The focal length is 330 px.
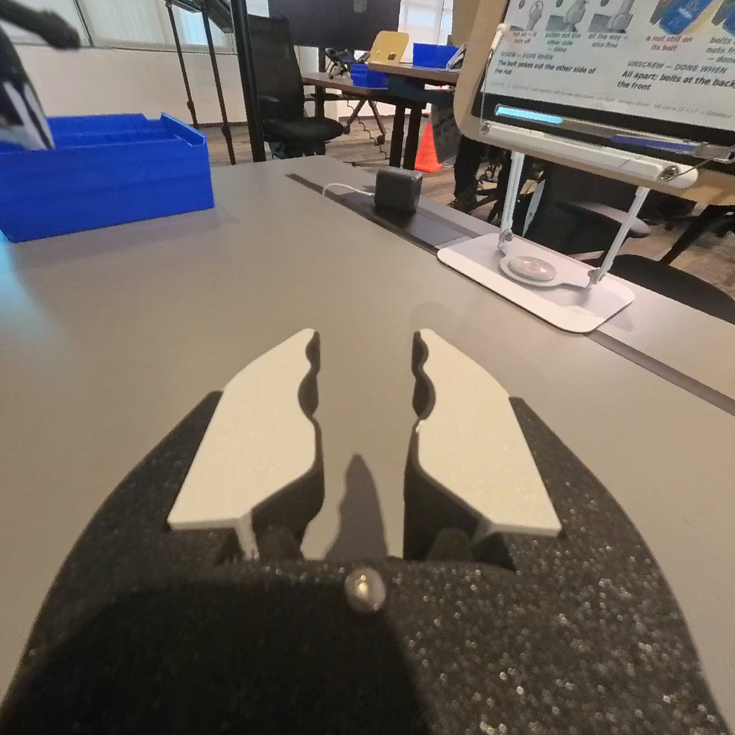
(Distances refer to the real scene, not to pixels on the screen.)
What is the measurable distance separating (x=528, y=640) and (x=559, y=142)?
0.41m

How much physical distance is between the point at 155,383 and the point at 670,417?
0.44 m

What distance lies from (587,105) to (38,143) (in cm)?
64.9

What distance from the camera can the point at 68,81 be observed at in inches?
132.87

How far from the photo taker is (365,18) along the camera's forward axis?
3564 mm

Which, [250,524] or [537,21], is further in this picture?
[537,21]

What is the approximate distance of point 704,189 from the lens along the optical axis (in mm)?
272

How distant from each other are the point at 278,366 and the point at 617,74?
40.1 centimetres

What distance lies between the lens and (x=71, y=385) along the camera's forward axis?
0.27m

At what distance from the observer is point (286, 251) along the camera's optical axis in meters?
0.46

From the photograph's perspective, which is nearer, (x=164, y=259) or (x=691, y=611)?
(x=691, y=611)

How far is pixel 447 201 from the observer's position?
2904mm

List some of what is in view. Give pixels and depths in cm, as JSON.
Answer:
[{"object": "tabletop", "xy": [184, 303], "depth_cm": 36.2}]

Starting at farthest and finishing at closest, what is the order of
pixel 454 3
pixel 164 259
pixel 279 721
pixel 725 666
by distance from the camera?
pixel 454 3 → pixel 164 259 → pixel 725 666 → pixel 279 721

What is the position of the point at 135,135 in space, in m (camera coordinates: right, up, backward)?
(-0.410, 0.409, -0.574)

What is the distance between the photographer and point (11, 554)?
189 millimetres

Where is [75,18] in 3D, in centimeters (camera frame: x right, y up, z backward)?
(-287.1, 342.6, -316.2)

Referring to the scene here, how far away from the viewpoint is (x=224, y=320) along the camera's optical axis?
0.35 meters
